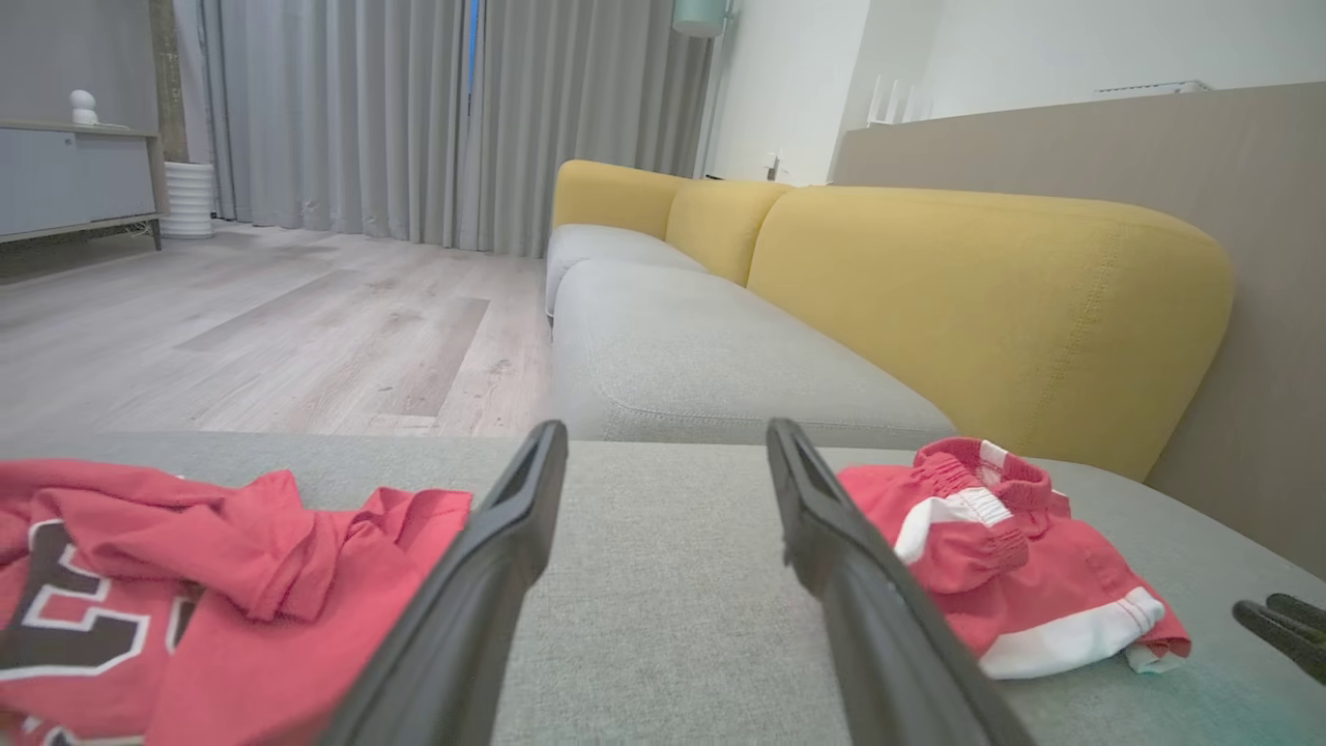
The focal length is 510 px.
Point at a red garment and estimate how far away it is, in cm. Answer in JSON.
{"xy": [117, 532], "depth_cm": 17.1}
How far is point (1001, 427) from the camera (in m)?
0.73
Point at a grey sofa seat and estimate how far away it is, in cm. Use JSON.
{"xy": [688, 361], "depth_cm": 71.2}
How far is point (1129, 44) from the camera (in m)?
1.09
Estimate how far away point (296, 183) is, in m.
3.02
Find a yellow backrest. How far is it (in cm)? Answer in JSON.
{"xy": [1033, 304], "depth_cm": 70.1}
